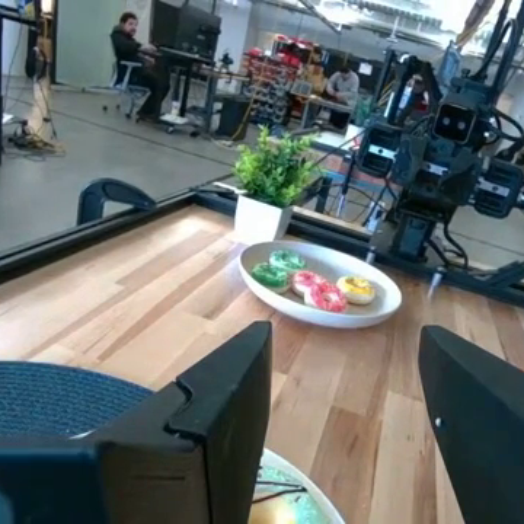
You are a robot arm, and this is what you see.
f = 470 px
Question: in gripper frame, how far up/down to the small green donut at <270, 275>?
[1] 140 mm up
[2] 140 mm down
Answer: 2

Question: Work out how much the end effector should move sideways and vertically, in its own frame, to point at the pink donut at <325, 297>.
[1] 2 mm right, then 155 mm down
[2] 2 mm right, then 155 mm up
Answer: 1

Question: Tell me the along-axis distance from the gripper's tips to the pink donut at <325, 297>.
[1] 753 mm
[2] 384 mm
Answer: 2

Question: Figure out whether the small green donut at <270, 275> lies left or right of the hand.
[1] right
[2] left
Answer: 2

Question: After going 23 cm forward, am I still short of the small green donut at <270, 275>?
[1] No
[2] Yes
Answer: 2

